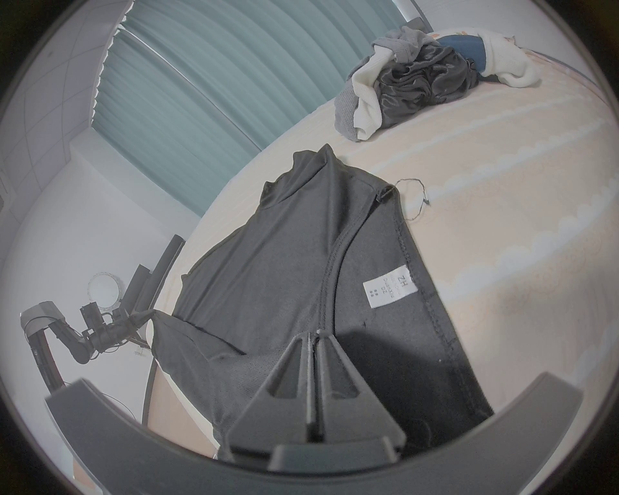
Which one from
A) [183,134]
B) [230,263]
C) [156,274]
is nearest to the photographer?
[230,263]

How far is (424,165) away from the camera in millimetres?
137

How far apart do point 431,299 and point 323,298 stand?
0.08 meters

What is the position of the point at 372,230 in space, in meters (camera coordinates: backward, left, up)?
(-0.137, -0.054, 0.015)

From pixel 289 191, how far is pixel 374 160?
0.14 metres

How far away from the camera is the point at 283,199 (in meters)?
0.28

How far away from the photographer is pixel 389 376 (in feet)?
0.24

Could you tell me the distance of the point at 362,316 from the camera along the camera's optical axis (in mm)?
103

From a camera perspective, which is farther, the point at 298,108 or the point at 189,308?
the point at 298,108

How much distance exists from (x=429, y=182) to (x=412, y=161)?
4.3cm

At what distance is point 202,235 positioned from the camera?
2.290ft

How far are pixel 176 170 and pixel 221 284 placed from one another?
8.034ft

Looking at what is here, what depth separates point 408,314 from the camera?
8.5 cm

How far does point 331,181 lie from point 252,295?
0.542 ft

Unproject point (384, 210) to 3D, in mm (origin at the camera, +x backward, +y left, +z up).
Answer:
(-138, -66, 32)

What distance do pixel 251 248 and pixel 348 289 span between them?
0.18 metres

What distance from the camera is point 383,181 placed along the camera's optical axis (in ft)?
0.49

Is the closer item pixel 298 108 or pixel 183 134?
pixel 298 108

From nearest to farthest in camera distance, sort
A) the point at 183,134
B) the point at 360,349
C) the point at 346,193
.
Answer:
the point at 360,349 → the point at 346,193 → the point at 183,134

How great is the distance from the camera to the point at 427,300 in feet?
0.27

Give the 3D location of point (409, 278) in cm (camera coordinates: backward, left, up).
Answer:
(-9.6, -6.4, -2.0)

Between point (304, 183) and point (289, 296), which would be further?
point (304, 183)

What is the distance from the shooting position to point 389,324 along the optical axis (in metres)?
0.09
